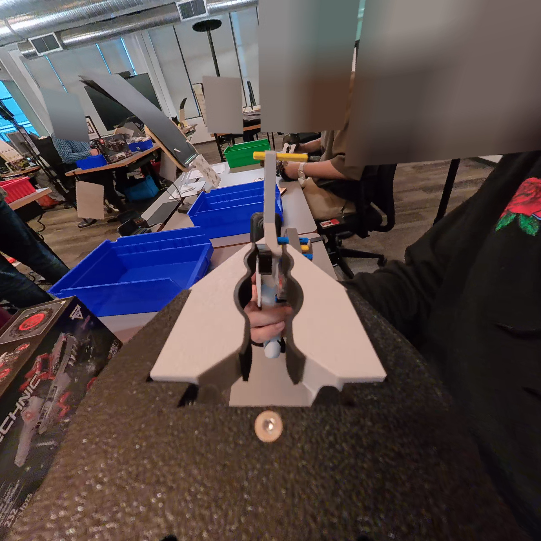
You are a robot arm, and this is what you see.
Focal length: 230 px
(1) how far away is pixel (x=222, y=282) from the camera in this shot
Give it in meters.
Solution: 0.10 m
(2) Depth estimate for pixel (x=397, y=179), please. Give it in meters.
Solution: 2.73 m
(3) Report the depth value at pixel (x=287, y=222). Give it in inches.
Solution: 30 in
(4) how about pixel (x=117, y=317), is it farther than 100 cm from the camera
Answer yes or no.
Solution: no
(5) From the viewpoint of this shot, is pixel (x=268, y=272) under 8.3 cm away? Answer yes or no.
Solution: no
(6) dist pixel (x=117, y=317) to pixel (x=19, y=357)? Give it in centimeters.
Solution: 24 cm
